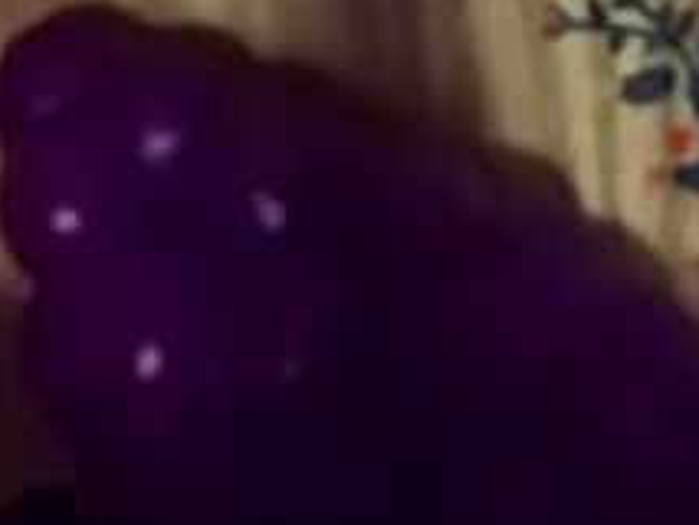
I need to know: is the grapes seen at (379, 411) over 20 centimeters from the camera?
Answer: No.
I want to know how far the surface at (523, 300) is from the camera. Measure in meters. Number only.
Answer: 0.122
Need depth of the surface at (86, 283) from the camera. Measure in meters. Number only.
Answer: 0.126
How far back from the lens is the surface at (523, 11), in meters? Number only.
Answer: 0.151
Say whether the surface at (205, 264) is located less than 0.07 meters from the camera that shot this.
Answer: No.
